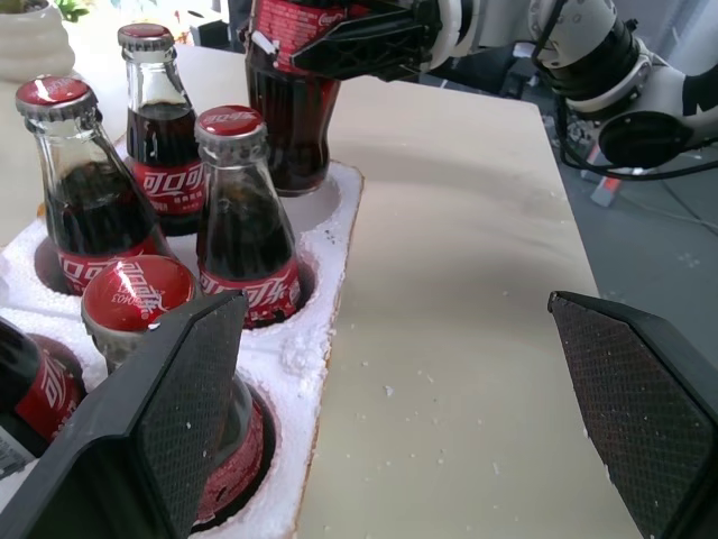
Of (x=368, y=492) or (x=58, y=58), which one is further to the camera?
(x=58, y=58)

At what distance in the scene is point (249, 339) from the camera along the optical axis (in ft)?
0.676

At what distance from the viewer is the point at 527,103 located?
698 millimetres

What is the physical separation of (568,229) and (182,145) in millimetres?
376

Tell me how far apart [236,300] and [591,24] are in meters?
0.335

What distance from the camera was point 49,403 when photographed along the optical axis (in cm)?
16.5

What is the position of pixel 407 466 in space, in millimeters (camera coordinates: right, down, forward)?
(29, 116, 262)

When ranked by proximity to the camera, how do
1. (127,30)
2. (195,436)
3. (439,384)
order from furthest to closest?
(439,384) → (127,30) → (195,436)

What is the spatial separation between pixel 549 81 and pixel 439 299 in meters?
0.201

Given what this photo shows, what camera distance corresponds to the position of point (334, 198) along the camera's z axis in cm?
29.3

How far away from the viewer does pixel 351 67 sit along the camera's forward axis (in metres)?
0.230

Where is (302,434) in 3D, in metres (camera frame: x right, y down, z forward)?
(-0.023, 0.065, 0.175)

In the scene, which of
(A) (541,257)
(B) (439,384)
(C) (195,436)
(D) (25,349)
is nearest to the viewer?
(C) (195,436)

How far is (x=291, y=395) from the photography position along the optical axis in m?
0.186

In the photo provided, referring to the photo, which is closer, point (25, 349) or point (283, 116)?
point (25, 349)

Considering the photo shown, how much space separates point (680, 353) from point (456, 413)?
0.237m

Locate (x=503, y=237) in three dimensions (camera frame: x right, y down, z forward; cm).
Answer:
(14.0, -3.2, 43.1)

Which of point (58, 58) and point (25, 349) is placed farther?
point (58, 58)

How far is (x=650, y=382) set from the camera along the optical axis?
0.224 ft

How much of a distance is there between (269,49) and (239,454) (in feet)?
0.646

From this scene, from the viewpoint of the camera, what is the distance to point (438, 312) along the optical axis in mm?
350

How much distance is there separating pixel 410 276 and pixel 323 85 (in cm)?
18.0

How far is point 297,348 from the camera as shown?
0.659 ft
